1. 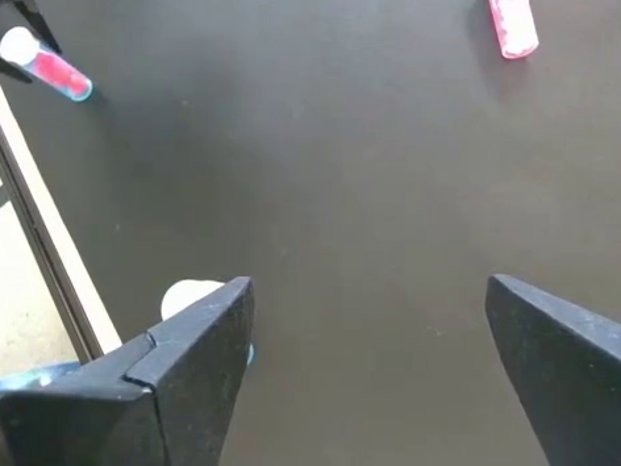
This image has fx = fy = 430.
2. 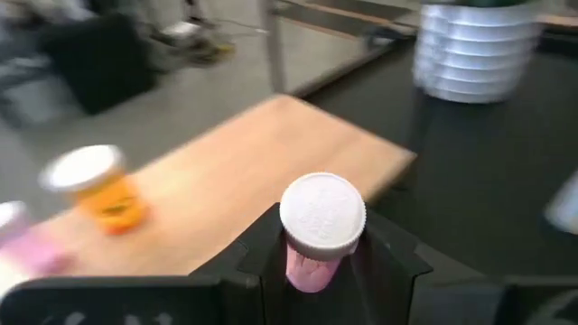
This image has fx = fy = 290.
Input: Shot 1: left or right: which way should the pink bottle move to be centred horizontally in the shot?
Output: Left
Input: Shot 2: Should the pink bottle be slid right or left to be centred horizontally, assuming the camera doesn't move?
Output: Right
